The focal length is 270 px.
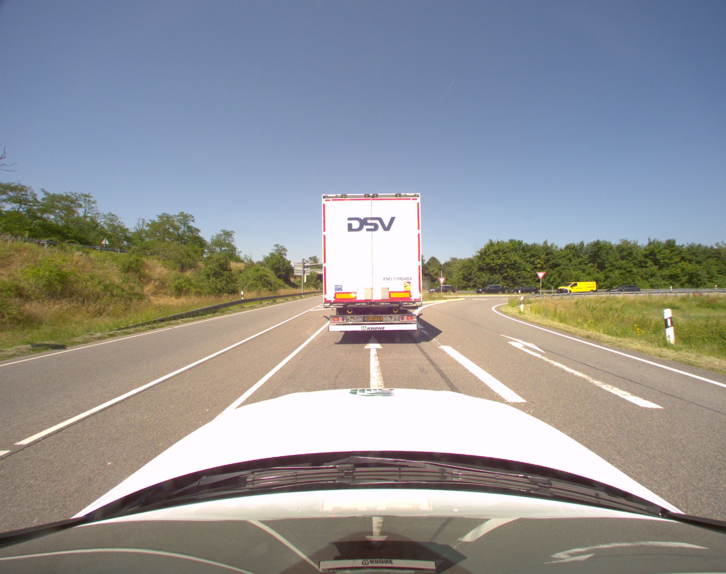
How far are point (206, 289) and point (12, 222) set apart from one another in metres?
17.3

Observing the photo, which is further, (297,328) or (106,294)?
(106,294)

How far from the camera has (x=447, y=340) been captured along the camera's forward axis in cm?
777

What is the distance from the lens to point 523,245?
2075 inches

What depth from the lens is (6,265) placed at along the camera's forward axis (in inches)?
535

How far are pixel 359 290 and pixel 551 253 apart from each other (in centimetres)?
5640

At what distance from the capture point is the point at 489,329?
939cm

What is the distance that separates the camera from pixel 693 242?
2140 inches

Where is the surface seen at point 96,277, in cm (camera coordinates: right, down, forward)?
(-1471, -44, 1470)

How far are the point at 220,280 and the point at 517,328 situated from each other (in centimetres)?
2693

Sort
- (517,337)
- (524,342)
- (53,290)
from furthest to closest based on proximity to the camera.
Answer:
(53,290)
(517,337)
(524,342)

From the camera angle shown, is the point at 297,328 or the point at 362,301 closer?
the point at 362,301

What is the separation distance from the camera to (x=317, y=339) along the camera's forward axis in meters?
7.99

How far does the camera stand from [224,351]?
677cm

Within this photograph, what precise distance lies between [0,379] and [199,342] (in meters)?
3.49

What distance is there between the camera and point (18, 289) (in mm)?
10159

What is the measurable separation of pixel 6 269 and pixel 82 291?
9.74ft

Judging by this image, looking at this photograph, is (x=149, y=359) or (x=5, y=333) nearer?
(x=149, y=359)

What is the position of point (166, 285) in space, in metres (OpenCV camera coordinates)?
(-16.54, 0.01, 22.29)

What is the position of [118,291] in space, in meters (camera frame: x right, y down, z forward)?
(-14.10, 0.34, 15.38)

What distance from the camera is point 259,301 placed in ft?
77.5

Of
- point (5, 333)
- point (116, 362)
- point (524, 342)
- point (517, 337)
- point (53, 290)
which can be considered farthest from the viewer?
point (53, 290)

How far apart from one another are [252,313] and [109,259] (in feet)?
46.1
